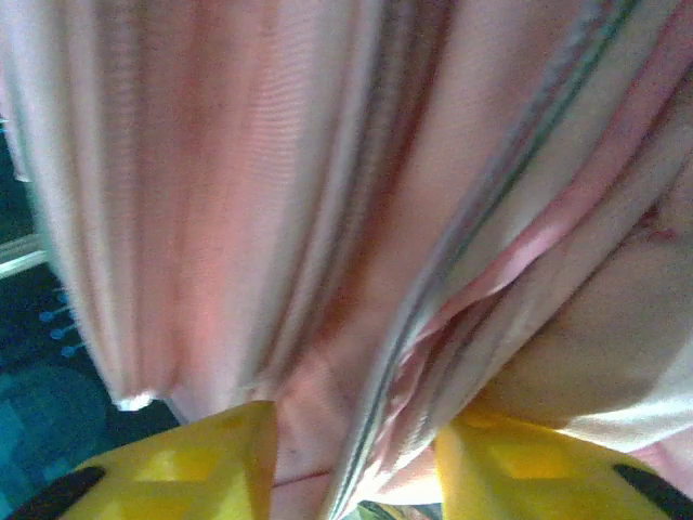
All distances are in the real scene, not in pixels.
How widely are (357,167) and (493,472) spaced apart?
5.2 cm

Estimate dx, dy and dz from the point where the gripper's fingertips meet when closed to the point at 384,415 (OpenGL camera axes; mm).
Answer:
(6, 6, 13)

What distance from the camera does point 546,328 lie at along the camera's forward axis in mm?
75

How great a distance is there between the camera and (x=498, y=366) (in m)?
0.075

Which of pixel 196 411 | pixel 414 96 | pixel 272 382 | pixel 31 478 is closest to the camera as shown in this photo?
pixel 414 96

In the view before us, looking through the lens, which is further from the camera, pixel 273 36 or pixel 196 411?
pixel 196 411

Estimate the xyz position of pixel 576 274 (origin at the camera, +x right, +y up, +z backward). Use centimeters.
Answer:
(3.8, -0.2, -6.9)

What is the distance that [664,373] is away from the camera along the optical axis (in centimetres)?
7.1

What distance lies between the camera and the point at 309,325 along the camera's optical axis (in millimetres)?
88

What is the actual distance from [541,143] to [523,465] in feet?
0.172

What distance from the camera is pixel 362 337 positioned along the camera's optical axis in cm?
8.3

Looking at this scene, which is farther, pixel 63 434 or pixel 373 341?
pixel 63 434

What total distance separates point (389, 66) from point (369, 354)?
5.0 centimetres

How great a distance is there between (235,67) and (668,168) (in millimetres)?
72

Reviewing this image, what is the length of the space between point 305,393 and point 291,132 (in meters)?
0.054

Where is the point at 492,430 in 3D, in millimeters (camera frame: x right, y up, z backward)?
(25, -29, -74)

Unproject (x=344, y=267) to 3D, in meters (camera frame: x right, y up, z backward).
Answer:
(-0.001, -0.001, -0.083)

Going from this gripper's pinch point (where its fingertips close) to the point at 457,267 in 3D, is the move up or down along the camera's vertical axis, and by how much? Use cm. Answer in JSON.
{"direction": "up", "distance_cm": 3.4}

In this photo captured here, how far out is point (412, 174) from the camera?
0.238ft

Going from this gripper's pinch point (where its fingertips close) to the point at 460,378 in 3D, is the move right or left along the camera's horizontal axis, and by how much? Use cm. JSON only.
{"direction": "right", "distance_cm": 1.9}

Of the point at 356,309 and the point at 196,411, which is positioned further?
the point at 196,411

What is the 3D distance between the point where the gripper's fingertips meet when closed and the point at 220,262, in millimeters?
47

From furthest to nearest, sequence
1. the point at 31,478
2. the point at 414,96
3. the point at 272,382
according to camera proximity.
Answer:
the point at 31,478, the point at 272,382, the point at 414,96

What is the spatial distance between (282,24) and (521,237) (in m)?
0.051

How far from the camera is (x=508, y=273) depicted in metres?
0.069

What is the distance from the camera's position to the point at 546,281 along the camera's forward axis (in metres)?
0.070

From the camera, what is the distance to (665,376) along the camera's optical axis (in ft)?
0.235
